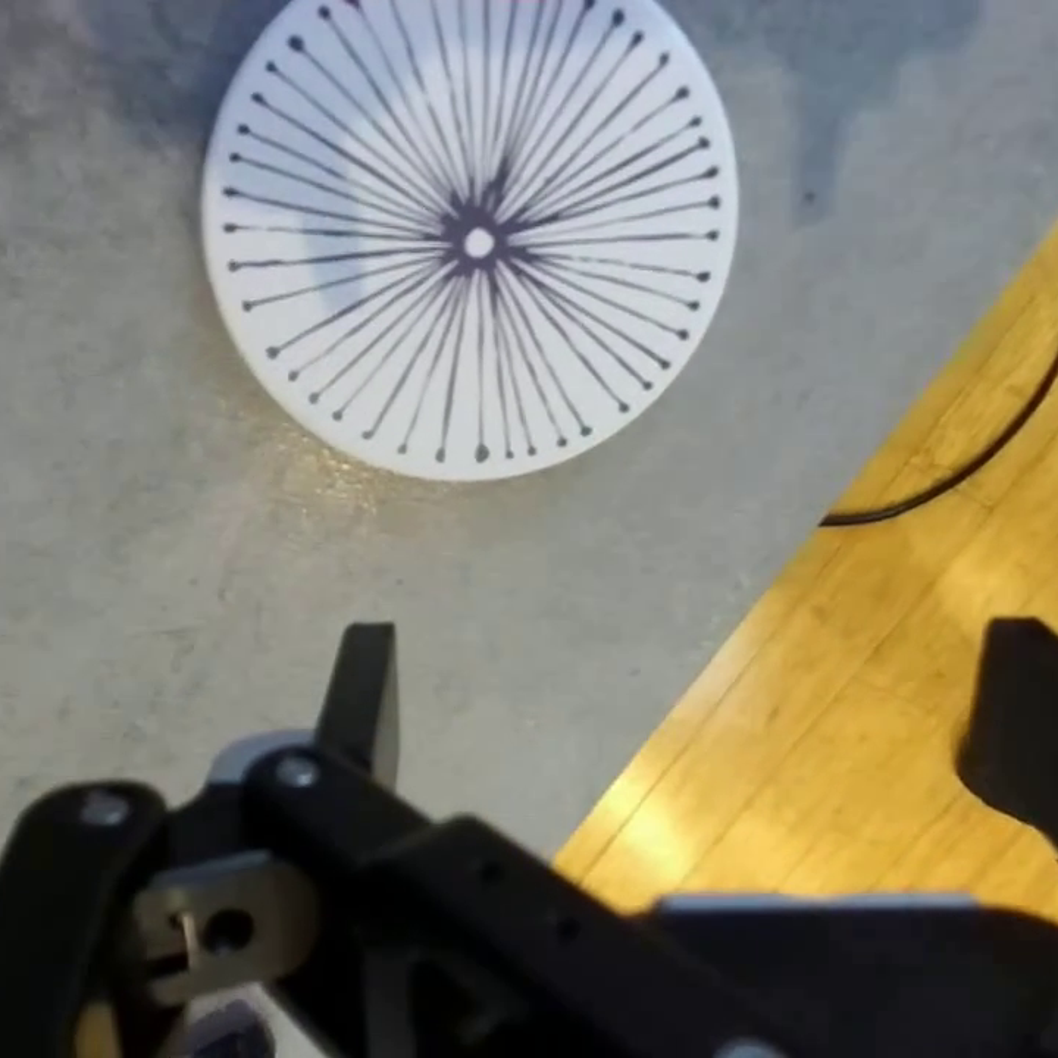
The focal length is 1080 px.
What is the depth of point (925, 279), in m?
0.235
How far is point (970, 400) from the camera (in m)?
1.160
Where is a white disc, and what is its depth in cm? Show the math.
Location: (472, 171)
Opposite edges: (203, 240), (733, 240)
Size in pixels = 733 − 203 = 530 px
True size ≈ 10.6 cm
Distance = focal length × true size / size in pixels = 1080 × 10.6 / 530 = 21.6 cm
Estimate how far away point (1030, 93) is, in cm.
21.8
